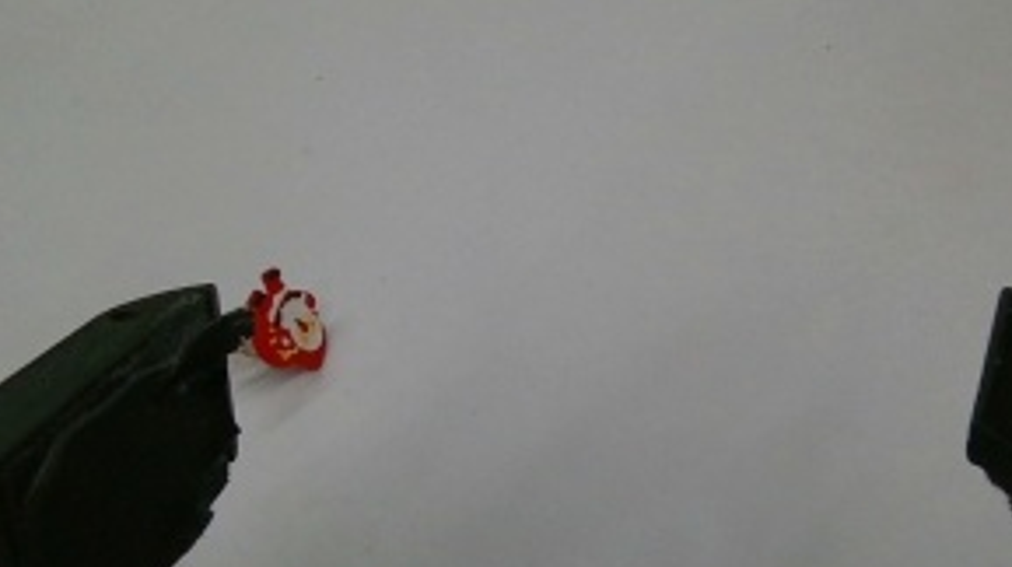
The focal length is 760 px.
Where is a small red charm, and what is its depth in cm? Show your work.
Location: (285, 309)
Opposite edges: (287, 288), (287, 365)
Size in the image = 365 − 288 = 77 px
Physical size ≈ 2.0 cm
Distance from the camera = focal length × physical size ÷ size in the image = 760 × 2.0 ÷ 77 = 19.7 cm
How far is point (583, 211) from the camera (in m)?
0.225
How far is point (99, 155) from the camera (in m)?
0.263
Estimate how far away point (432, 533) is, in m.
0.170
